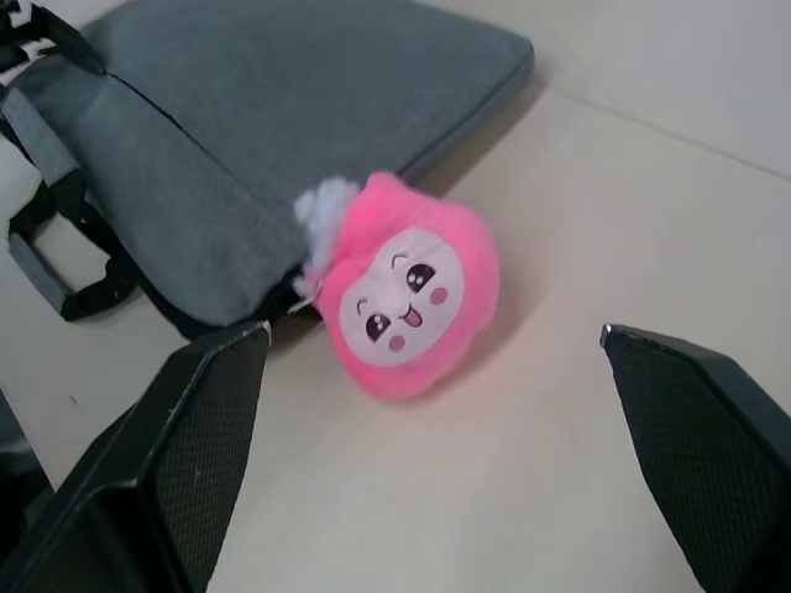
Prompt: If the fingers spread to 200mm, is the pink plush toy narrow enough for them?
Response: yep

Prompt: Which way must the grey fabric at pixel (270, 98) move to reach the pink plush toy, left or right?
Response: right

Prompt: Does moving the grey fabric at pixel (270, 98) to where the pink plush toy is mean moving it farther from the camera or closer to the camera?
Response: closer

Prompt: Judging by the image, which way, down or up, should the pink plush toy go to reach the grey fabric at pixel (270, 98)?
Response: up

